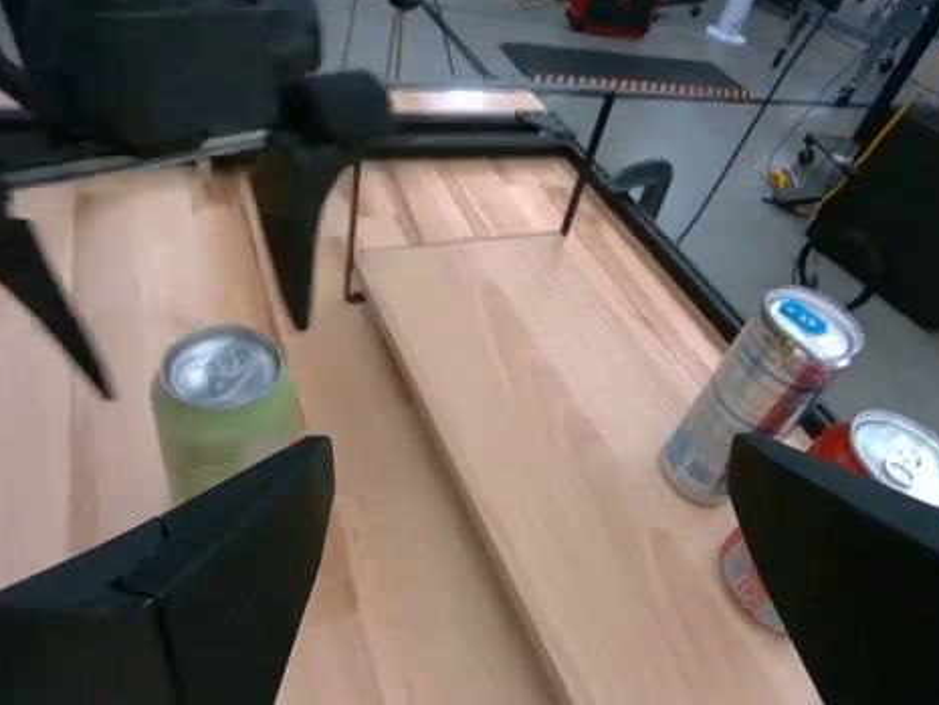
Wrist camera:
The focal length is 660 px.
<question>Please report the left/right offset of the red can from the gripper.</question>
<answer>17.0 cm right</answer>
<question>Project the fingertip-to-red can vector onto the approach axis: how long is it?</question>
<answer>16.3 cm</answer>
